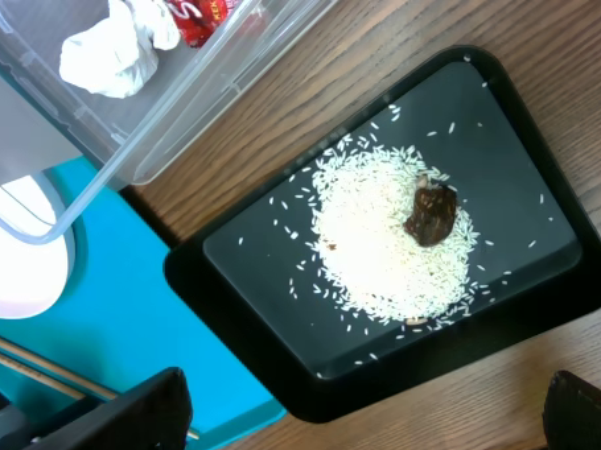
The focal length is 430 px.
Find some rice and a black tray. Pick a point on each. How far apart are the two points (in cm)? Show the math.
Rice: at (396, 279), depth ≈ 33.0 cm
Black tray: at (282, 331), depth ≈ 37.3 cm
Offset in the image plane ≈ 10.9 cm
Depth offset = 37.3 − 33.0 = 4.3 cm
Straight-line distance = √(offset in the image plane² + depth offset²) = √(10.9² + 4.3²) = 11.7 cm
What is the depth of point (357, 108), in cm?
28.4
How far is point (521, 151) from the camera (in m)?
0.275
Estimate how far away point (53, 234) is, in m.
0.237
